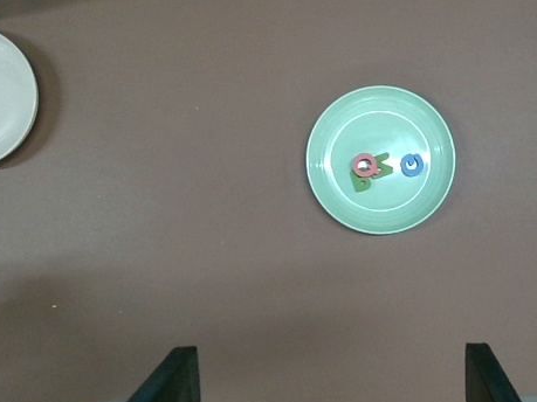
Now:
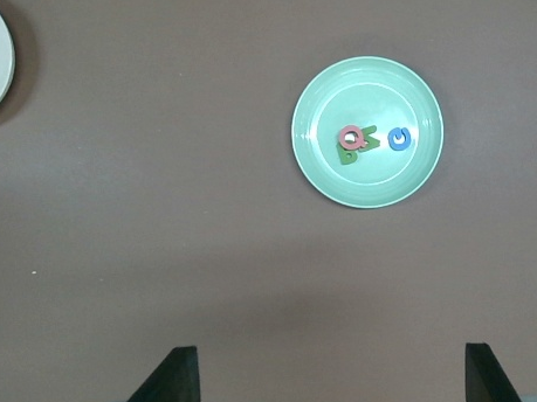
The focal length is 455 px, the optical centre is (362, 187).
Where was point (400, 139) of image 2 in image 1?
[413, 165]
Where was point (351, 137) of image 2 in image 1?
[364, 164]
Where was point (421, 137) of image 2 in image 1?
[433, 162]
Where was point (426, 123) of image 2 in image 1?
[437, 149]
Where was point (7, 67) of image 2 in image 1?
[31, 106]
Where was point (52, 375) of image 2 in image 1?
out of view
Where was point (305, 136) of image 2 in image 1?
[320, 165]
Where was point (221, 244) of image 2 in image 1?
[239, 274]
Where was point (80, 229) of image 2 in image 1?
[99, 262]
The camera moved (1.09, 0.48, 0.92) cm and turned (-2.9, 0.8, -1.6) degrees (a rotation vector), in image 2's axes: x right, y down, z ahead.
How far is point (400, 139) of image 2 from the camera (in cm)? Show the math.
Match in image 1: (413, 165)
Lens distortion: small
Without the rotation = (413, 165) rotated by (2.9, -0.8, 1.6) degrees = (408, 143)
Shift in x = 408 − 400 = 8 px, too small to triangulate
Depth by eye ≈ 60.5 cm
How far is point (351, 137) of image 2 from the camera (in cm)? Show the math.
Match in image 1: (364, 164)
Lens distortion: small
Without the rotation = (364, 164) rotated by (2.9, -0.8, 1.6) degrees = (359, 141)
Shift in x = 359 − 351 = 8 px, too small to triangulate
Depth by eye ≈ 60.2 cm
